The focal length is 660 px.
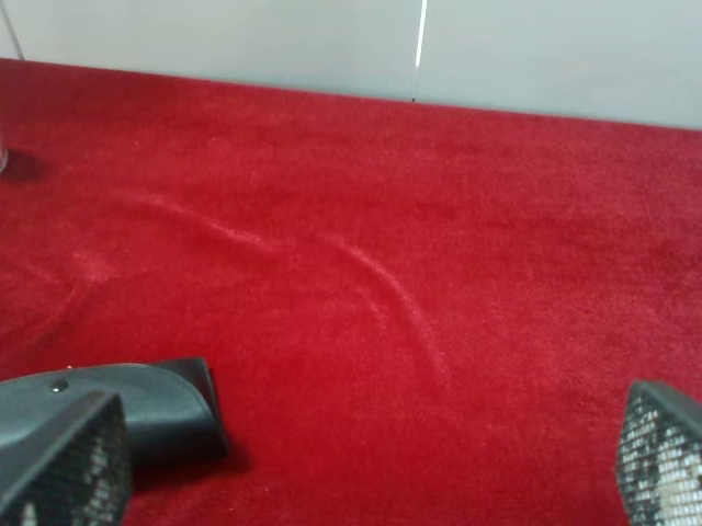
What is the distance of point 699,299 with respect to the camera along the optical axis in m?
0.476

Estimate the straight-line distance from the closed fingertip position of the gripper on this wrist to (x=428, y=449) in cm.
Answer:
28.6

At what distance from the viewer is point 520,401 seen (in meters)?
0.415

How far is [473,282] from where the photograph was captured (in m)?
0.482

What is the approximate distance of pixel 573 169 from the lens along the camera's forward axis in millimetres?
573

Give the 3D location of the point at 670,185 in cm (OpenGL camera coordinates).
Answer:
(27.0, 7.0, -56.1)

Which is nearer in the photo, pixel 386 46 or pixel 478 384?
pixel 478 384

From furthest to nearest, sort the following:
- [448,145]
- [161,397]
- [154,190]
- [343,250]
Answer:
[448,145] → [154,190] → [343,250] → [161,397]

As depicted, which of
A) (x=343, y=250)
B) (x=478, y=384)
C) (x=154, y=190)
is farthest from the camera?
(x=154, y=190)

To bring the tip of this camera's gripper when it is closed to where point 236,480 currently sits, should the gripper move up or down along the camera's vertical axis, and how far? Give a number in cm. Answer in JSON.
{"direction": "down", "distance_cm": 9.0}

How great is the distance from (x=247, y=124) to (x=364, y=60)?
129 mm

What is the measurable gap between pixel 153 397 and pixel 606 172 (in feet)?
1.361

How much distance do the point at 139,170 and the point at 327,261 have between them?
0.188 meters

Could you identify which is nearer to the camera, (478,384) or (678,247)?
(478,384)

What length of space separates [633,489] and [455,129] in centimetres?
52.0

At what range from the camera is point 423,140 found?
595 mm

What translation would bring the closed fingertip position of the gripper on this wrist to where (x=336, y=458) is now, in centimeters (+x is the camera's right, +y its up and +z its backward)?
(-1.2, -8.0, -26.7)

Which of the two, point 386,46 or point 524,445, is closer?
point 524,445

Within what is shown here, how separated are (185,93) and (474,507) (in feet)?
1.504

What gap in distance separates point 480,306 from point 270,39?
33.4 cm

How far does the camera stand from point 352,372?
0.427 m

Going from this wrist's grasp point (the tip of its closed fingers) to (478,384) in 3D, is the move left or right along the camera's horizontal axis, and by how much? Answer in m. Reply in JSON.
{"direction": "right", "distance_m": 0.078}

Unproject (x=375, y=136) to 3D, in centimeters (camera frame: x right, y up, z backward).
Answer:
(2.4, 11.9, -59.6)

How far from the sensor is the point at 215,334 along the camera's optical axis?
1.457ft

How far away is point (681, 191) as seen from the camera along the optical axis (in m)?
0.557

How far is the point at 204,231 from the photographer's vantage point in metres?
0.509

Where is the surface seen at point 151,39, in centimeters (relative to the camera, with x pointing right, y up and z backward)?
(-18.8, 21.9, -63.8)
